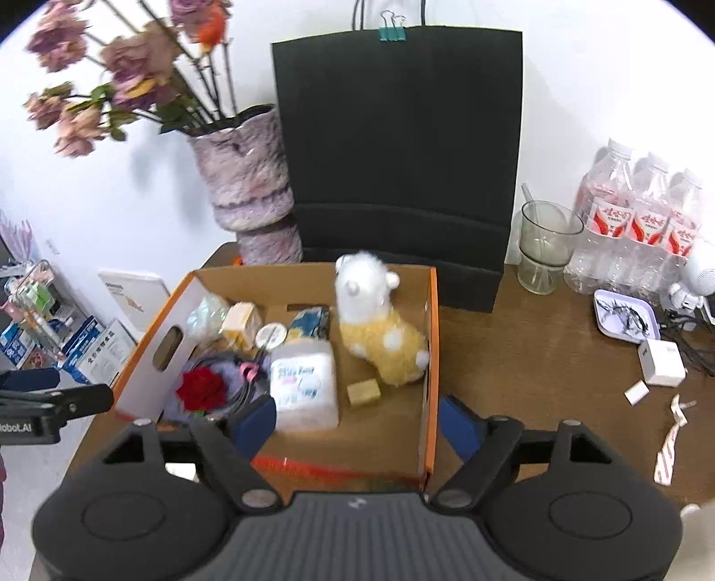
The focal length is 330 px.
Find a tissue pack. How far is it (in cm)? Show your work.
Location: (304, 384)
Opposite edges: (299, 338), (306, 432)
Span in pixels = sqrt((306 - 299)^2 + (432 - 338)^2) = 94 px
True span ≈ 9.4 cm
Distance from the camera = focal length * true span / span in pixels = 330 * 9.4 / 94 = 33.0 cm
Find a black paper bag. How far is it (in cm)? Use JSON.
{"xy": [397, 160], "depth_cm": 30.4}
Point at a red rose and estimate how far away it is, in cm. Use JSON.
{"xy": [201, 389], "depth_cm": 32.5}
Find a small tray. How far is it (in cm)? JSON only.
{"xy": [626, 315], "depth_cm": 34.0}
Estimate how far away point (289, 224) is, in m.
0.454
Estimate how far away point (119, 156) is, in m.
0.519
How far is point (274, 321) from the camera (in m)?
0.420
